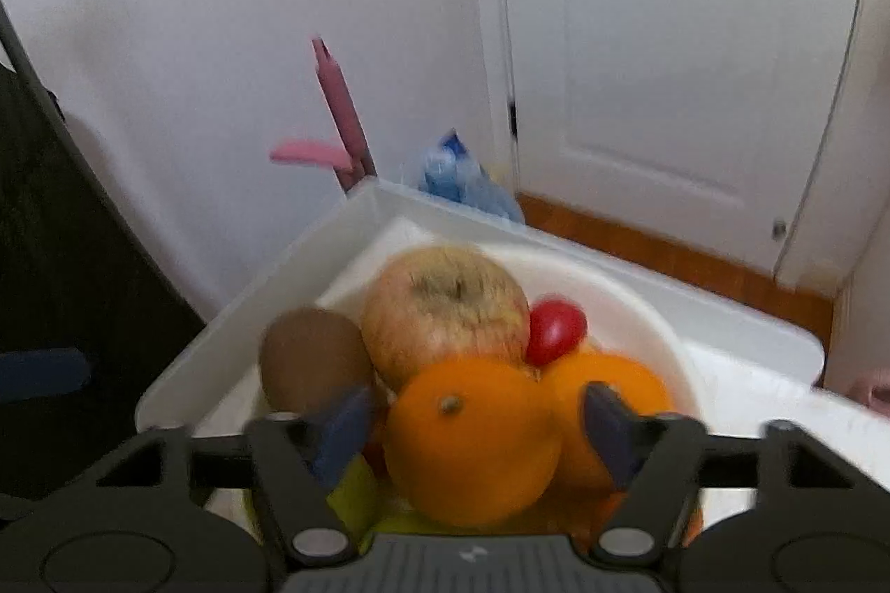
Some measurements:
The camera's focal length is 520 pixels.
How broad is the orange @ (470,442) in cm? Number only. 5.6
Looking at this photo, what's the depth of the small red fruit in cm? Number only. 23.5
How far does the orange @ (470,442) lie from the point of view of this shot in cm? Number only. 14.6
